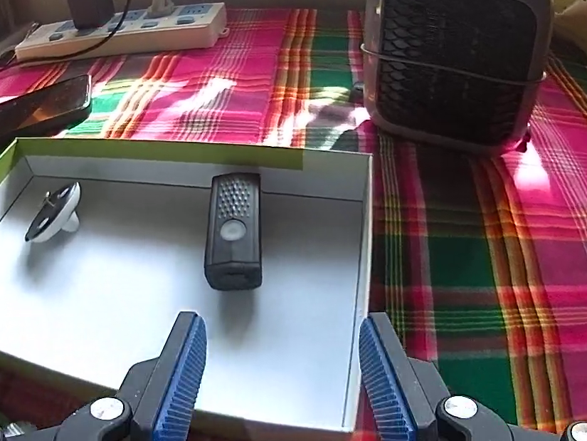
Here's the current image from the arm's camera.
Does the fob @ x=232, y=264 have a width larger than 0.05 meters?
no

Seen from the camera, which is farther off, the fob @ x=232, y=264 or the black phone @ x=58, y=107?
My answer is the black phone.

